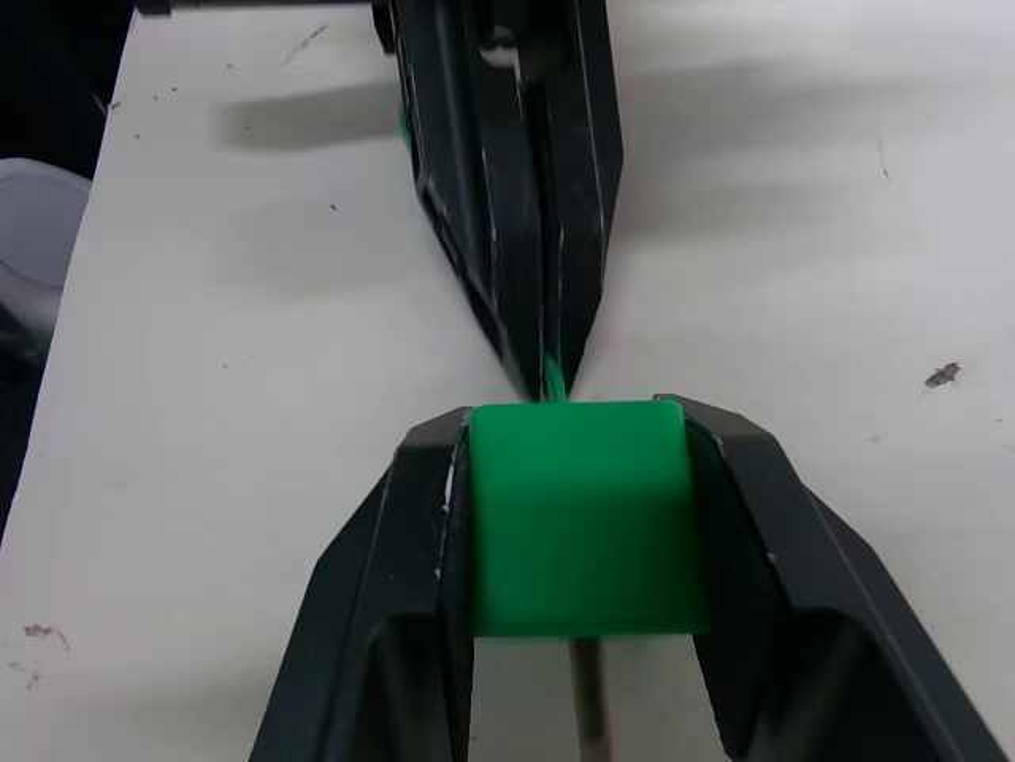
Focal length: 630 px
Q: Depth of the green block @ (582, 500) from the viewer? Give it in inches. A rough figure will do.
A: around 3 in
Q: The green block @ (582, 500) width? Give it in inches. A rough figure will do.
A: around 1 in
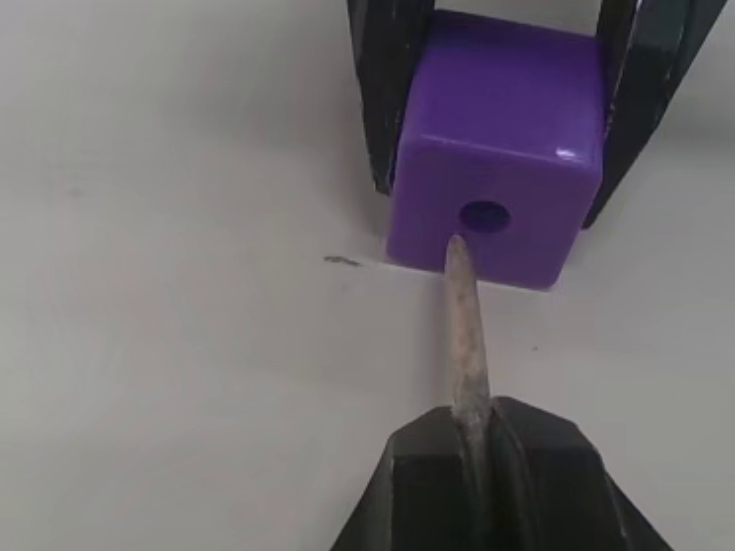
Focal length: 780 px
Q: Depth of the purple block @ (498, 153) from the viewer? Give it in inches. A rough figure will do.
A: around 4 in
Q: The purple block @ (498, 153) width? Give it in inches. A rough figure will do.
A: around 1 in
